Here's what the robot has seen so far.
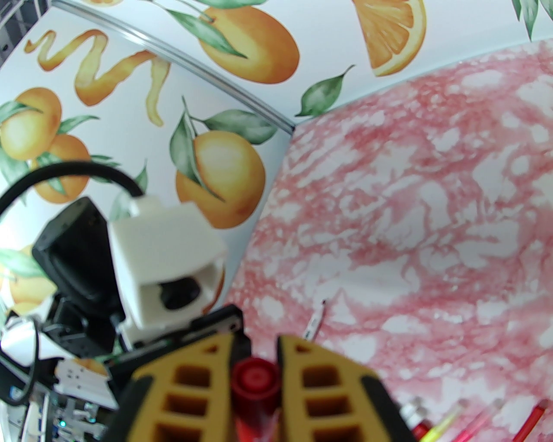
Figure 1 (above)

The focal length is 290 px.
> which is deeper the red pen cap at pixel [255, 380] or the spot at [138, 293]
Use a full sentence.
Of the red pen cap at pixel [255, 380] and the spot at [138, 293], the one with the larger depth is the spot at [138, 293].
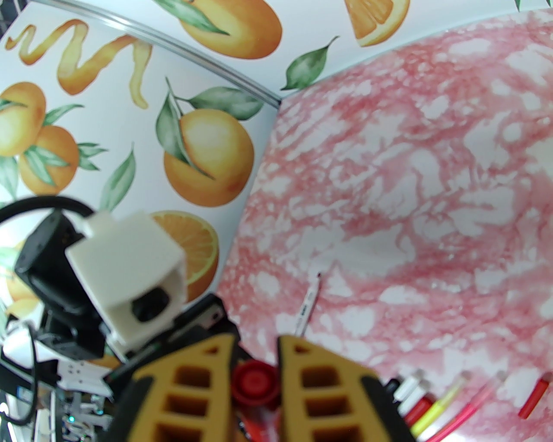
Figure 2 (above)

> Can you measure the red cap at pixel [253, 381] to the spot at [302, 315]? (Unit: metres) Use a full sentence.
The straight-line distance between the red cap at pixel [253, 381] and the spot at [302, 315] is 0.375 meters.
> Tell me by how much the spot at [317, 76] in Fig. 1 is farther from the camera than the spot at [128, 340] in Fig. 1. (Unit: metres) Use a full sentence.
How much farther the spot at [317, 76] in Fig. 1 is than the spot at [128, 340] in Fig. 1 from the camera: 0.492 meters.
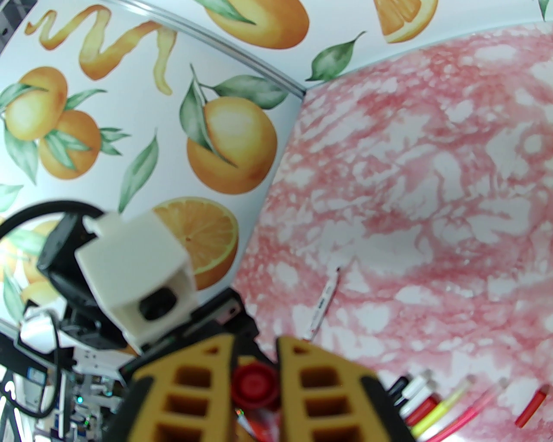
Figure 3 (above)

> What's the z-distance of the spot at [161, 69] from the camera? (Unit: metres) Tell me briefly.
The depth at the spot at [161, 69] is 0.679 meters.
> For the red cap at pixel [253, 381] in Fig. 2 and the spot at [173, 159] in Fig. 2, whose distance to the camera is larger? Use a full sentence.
In terms of distance to the camera, between the red cap at pixel [253, 381] in Fig. 2 and the spot at [173, 159] in Fig. 2 the larger belongs to the spot at [173, 159] in Fig. 2.
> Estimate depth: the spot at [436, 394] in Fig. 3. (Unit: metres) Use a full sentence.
Measured from the camera, the spot at [436, 394] in Fig. 3 is 0.212 meters away.
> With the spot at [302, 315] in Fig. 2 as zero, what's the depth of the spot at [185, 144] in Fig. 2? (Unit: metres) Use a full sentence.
The front-to-back separation from the spot at [302, 315] in Fig. 2 back to the spot at [185, 144] in Fig. 2 is 0.339 meters.
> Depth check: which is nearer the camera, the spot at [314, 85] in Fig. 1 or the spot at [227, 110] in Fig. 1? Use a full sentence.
Comparing the spot at [314, 85] in Fig. 1 and the spot at [227, 110] in Fig. 1, the smaller distance from the camera belongs to the spot at [314, 85] in Fig. 1.
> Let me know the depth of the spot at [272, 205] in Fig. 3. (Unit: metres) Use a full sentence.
The spot at [272, 205] in Fig. 3 lies at roughly 0.704 meters from the camera.
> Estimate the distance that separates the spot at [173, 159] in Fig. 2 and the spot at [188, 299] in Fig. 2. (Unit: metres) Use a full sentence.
Going straight from the spot at [173, 159] in Fig. 2 to the spot at [188, 299] in Fig. 2 covers 0.390 meters.
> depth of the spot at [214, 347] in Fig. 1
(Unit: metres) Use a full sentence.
Seen from the camera, the spot at [214, 347] in Fig. 1 lies at a depth of 0.078 meters.
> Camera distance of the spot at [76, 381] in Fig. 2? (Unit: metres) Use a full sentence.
The depth at the spot at [76, 381] in Fig. 2 is 0.316 meters.
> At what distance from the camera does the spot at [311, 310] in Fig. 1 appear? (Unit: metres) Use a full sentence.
The depth at the spot at [311, 310] in Fig. 1 is 0.441 meters.
